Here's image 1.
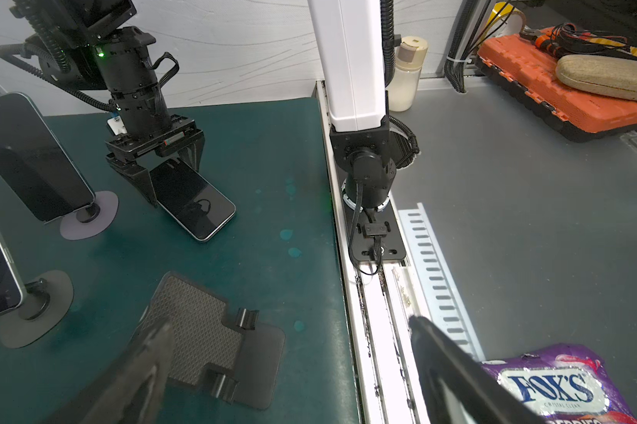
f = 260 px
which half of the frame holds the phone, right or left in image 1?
left
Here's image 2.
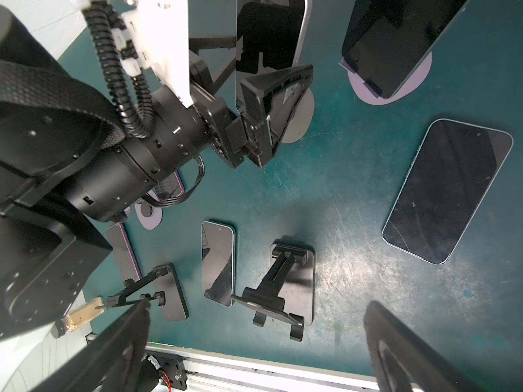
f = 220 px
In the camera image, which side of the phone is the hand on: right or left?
left
